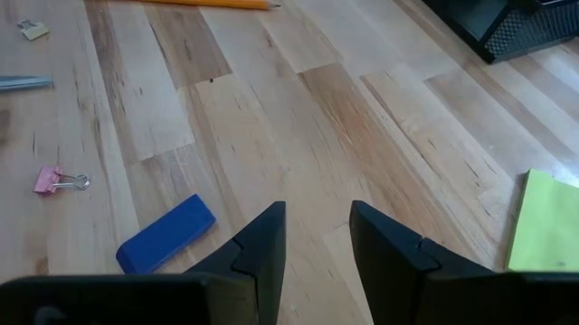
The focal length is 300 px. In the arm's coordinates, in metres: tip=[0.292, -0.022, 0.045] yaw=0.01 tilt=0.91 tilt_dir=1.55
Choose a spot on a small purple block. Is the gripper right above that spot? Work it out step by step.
Small purple block: pixel (182, 226)
Where the gripper would land: (310, 254)
Gap right in the image: about -0.068 m
Gap up in the image: about 0.011 m
Image right, in the arm's axes = (cos(yaw), sin(yaw)) = (cos(0.01), sin(0.01)) = (1.000, 0.010)
Image up, in the arm's axes = (-sin(yaw), cos(yaw)) = (-0.010, 1.000)
Move = gap right * image right + gap up * image up = -0.068 * (1.000, 0.010) + 0.011 * (-0.010, 1.000) = (-0.068, 0.010) m
New position = tip + move = (0.292, -0.022) + (-0.068, 0.010) = (0.224, -0.012) m
Distance to move = sqrt((-0.068)^2 + 0.010^2) = 0.069 m
Lined up (within 0.02 m)? 0.069 >= 0.02, so no
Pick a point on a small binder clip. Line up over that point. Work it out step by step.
Small binder clip: pixel (51, 174)
Where the gripper would land: (310, 254)
Gap right in the image: about -0.148 m
Gap up in the image: about 0.038 m
Image right, in the arm's axes = (cos(yaw), sin(yaw)) = (cos(0.01), sin(0.01)) = (1.000, 0.010)
Image up, in the arm's axes = (-sin(yaw), cos(yaw)) = (-0.010, 1.000)
Move = gap right * image right + gap up * image up = -0.148 * (1.000, 0.010) + 0.038 * (-0.010, 1.000) = (-0.148, 0.037) m
New position = tip + move = (0.292, -0.022) + (-0.148, 0.037) = (0.144, 0.015) m
Distance to move = sqrt((-0.148)^2 + 0.037^2) = 0.153 m
Lined up already (within 0.02 m)? 0.153 >= 0.02, so no
